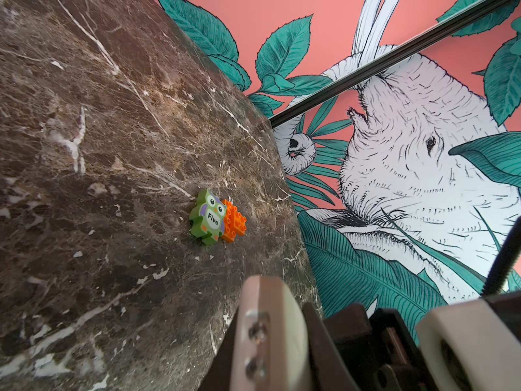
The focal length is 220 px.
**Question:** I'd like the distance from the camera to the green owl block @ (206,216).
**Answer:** 31.1cm

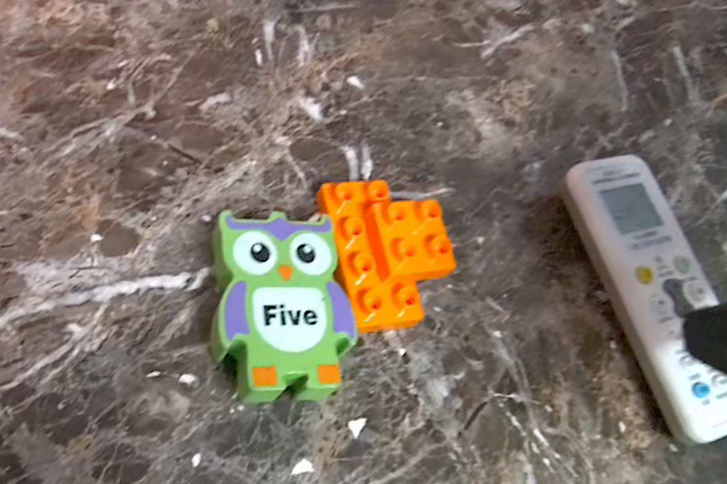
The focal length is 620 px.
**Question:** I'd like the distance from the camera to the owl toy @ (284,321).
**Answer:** 23.5cm

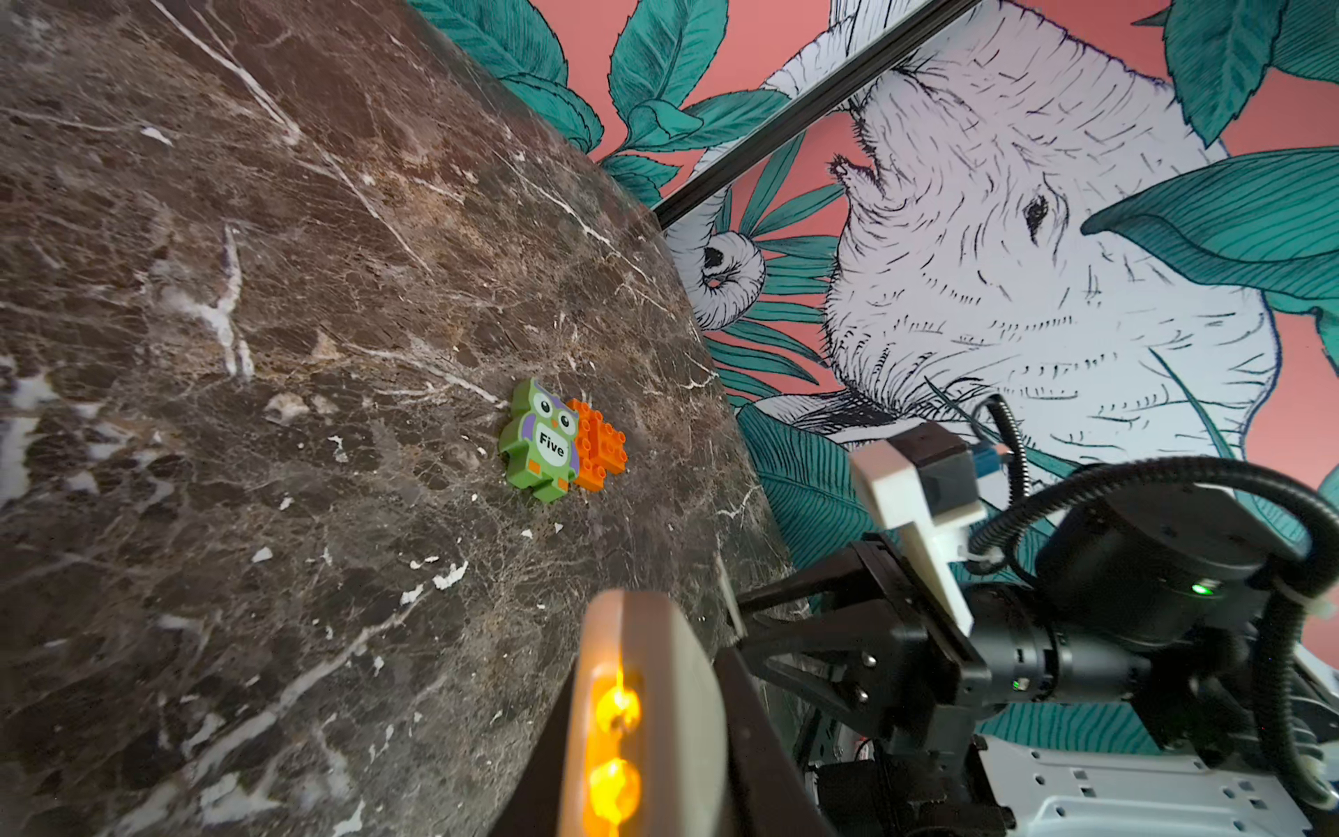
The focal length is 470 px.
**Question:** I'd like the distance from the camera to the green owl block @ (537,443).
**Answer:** 29.9cm

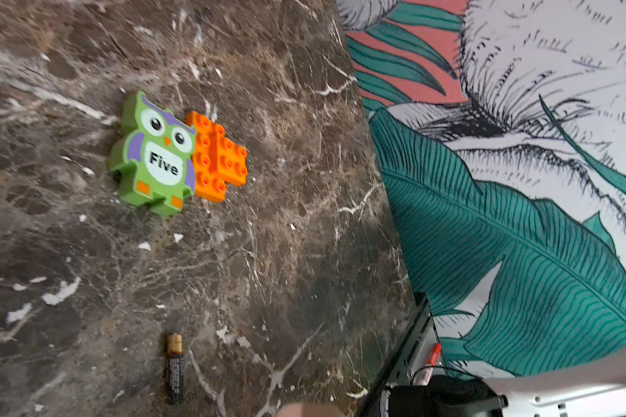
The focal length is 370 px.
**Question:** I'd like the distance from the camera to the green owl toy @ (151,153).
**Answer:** 24.8cm

